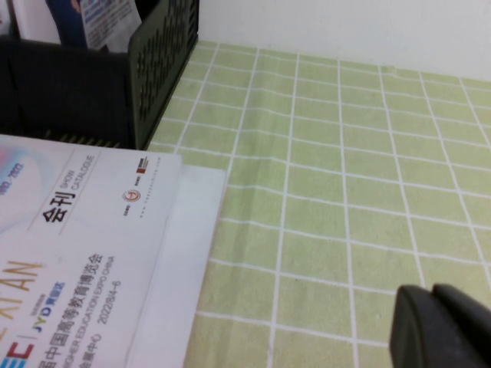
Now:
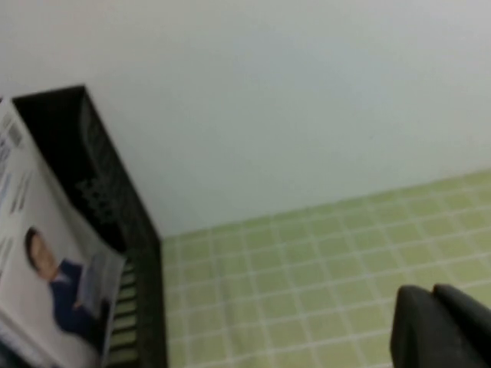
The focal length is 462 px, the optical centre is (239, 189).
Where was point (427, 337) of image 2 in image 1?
on the gripper
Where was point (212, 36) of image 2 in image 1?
out of view
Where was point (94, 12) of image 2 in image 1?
out of view
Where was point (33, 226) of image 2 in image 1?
out of view
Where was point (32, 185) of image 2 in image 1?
out of view
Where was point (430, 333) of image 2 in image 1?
on the gripper
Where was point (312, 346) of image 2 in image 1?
[348, 176]
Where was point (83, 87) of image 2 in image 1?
out of view
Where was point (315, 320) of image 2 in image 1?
[360, 157]
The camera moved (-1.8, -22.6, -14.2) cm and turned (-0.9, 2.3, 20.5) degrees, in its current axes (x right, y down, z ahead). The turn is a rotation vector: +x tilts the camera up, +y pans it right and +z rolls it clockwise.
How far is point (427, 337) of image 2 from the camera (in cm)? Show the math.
Same point in image 1: it moves with the camera, so can't triangulate
Depth by eye ≈ 8.9 cm
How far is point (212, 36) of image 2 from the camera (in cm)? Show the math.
Same point in image 1: out of view, so can't triangulate
Depth by eye ≈ 48.8 cm
